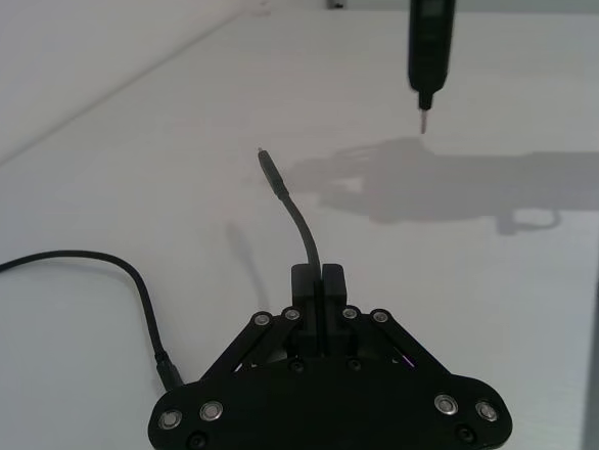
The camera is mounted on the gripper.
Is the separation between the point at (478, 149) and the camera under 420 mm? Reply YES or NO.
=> YES
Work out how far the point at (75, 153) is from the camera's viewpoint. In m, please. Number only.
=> 0.384
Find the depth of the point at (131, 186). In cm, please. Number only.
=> 33.9
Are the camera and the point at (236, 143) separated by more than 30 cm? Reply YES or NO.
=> YES
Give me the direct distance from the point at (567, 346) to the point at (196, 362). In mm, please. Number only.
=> 189
